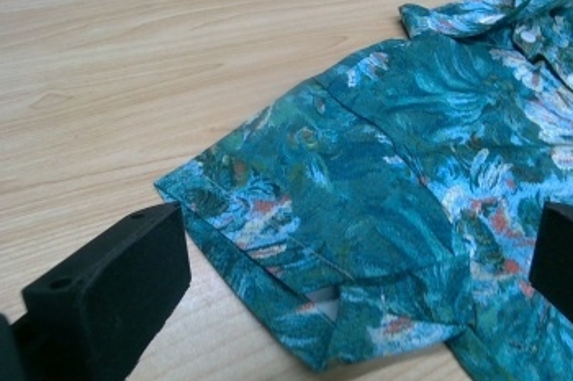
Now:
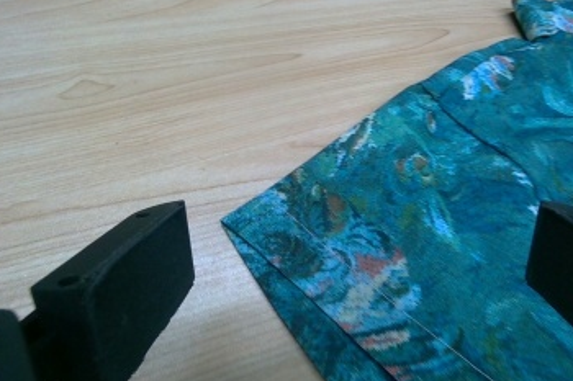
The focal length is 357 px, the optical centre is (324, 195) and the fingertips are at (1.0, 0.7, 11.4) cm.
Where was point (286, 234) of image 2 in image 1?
[201, 188]
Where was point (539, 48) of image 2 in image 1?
[408, 44]
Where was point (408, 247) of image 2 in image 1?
[294, 193]
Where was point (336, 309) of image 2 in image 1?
[235, 235]
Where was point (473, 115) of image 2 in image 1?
[355, 98]
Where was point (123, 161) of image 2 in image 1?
[81, 149]
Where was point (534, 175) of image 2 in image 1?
[394, 137]
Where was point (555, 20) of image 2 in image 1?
[429, 22]
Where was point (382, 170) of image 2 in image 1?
[278, 142]
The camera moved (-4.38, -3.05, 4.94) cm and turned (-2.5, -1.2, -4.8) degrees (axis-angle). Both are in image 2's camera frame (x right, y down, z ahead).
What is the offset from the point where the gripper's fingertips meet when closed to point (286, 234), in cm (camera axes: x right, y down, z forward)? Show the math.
Match in image 1: (201, 188)
Lens distortion: small
Without the rotation = (201, 188) rotated by (2.5, 1.2, 4.8) degrees = (211, 163)
Shift in x = 211 - 286 = -75 px
Pixels from centre = 211 - 324 = -113 px
Depth = (focal length * move right - pixels from centre * move ahead) / shift = (357 * (-4.38) - (-113) * 4.94) / (-75) = (-1563.66 - (-558.22)) / (-75) = -1005.44 / (-75) = 13.4 cm
Right of the camera = (x - centre x) * depth / focal length = (286 - 324) * 13.4 / 357 = -1.4 cm
Down from the camera = (y - centre y) * depth / focal length = (234 - 195) * 13.4 / 357 = 1.5 cm
From the fingertips = (right, down, depth) - fingertips = (-1.4, 1.5, 13.4) - (1.0, 0.7, 11.4) = (-2.4, 0.8, 2.0) cm
Between the fingers? no
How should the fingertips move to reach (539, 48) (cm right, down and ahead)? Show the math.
Match in image 1: (408, 44)
Lens distortion: small
Without the rotation = (408, 44) rotated by (2.5, 1.2, 4.8) degrees = (431, 33)
Shift in x = 431 - 539 = -108 px
Pixels from centre = 431 - 324 = 107 px
Depth = (focal length * move right - pixels from centre * move ahead) / shift = (357 * (-4.38) - 107 * 4.94) / (-108) = (-1563.66 - 528.58) / (-108) = -2092.24 / (-108) = 19.4 cm
Right of the camera: about 11.8 cm
Down from the camera: about -8.1 cm
From the fingertips = (right, down, depth) - fingertips = (11.8, -8.1, 19.4) - (1.0, 0.7, 11.4) = (10.8, -8.8, 8.0) cm
Between the fingers? no
